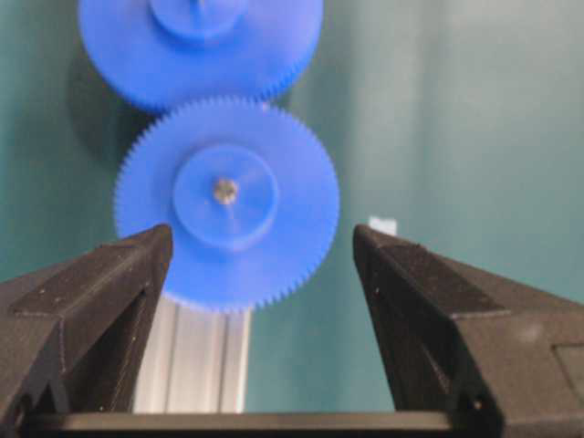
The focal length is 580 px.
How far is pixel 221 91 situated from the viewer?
1.154 feet

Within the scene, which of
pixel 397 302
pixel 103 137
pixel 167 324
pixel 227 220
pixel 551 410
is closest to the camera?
pixel 551 410

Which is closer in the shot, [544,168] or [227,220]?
[227,220]

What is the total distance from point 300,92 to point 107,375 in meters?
0.315

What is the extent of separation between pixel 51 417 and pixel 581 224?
0.375 meters

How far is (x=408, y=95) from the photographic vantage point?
412 mm

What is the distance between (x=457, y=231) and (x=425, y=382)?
0.885 feet

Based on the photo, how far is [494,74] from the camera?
1.375ft

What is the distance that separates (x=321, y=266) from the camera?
370 mm

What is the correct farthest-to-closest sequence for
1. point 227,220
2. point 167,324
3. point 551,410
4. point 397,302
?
point 167,324, point 227,220, point 397,302, point 551,410

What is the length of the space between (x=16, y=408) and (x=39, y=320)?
14mm

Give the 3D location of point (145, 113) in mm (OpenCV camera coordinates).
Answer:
(-95, -71, 406)

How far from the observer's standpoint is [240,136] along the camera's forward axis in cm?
32.6

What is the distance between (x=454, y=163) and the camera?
39.5 centimetres

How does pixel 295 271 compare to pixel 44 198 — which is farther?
pixel 44 198

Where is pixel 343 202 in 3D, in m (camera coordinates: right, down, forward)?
(0.041, -0.009, 0.385)

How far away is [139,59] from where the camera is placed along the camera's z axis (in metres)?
0.356

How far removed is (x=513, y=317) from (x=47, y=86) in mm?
393

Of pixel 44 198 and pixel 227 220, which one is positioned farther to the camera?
pixel 44 198

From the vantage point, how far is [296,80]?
0.415m

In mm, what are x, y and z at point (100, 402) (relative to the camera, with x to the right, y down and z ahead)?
(-38, 39, 122)

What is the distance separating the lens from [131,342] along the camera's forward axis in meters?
0.133

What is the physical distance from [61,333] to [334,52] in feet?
1.207
